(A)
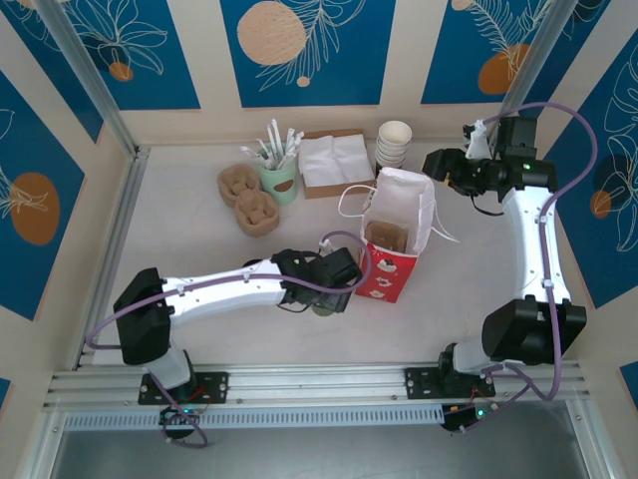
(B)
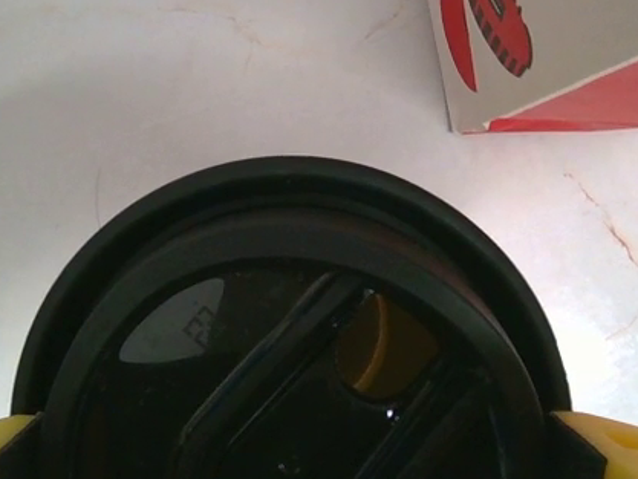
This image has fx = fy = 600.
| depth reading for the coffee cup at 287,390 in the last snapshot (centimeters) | 9.0 |
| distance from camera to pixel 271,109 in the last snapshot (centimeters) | 20.0 |
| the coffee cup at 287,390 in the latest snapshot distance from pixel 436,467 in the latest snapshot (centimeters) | 2.4 |
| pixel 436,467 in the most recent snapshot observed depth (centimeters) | 8.8 |
